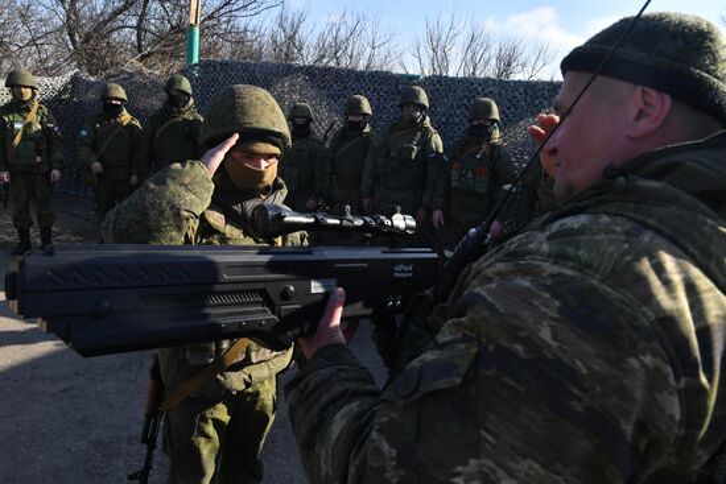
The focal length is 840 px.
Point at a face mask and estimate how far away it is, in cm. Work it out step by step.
Pixel: (251, 176)
Opposite edges: (225, 168), (276, 177)
Size in the image = √((276 - 225)² + (177 - 168)²) = 52 px
Actual size ≈ 16.2 cm
Depth = focal length · actual size / size in the image = 840 · 16.2 / 52 = 261.7 cm
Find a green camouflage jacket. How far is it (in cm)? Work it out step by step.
Pixel: (197, 222)
Opposite edges: (173, 164), (234, 388)
Size in the image = √((234 - 173)² + (388 - 164)²) = 232 px
Actual size ≈ 67.1 cm
Depth = focal length · actual size / size in the image = 840 · 67.1 / 232 = 242.9 cm
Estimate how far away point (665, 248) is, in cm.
145.4
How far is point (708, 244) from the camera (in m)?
1.466
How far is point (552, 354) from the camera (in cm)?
144.3
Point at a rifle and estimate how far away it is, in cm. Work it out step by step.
Pixel: (215, 285)
Opposite edges: (9, 305), (437, 269)
Size in the image = √((437 - 9)² + (305 - 269)²) = 430 px
Actual size ≈ 94.5 cm
Depth = focal length · actual size / size in the image = 840 · 94.5 / 430 = 184.6 cm
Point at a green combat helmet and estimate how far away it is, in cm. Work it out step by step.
Pixel: (243, 115)
Opposite edges: (205, 118), (284, 115)
Size in the image = √((284 - 205)² + (118 - 115)²) = 79 px
Actual size ≈ 24.7 cm
Depth = focal length · actual size / size in the image = 840 · 24.7 / 79 = 262.6 cm
